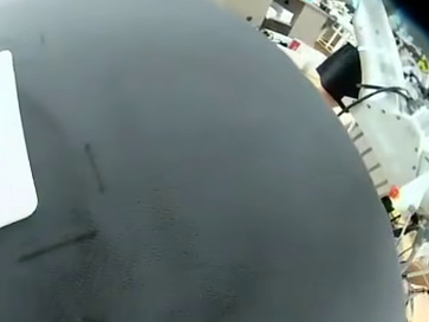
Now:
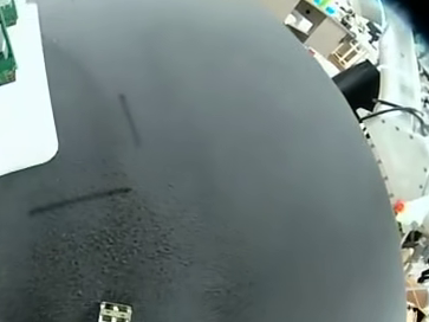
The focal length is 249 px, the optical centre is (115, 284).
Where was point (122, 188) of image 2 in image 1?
[90, 232]
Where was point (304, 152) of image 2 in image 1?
[270, 162]
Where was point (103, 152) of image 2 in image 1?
[73, 201]
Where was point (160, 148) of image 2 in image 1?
[121, 190]
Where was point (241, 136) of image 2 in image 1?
[200, 162]
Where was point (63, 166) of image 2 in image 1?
[42, 218]
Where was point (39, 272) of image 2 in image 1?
[31, 306]
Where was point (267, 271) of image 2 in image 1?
[229, 287]
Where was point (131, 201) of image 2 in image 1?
[98, 242]
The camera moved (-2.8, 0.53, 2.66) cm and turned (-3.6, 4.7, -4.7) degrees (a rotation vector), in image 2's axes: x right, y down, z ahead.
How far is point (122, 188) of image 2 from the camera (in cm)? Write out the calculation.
Match in image 1: (90, 232)
Lens distortion: too large to triangulate
Depth ≈ 12.1 cm
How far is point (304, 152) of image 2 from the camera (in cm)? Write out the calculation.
Match in image 1: (270, 162)
Lens distortion: too large to triangulate
Depth ≈ 13.2 cm
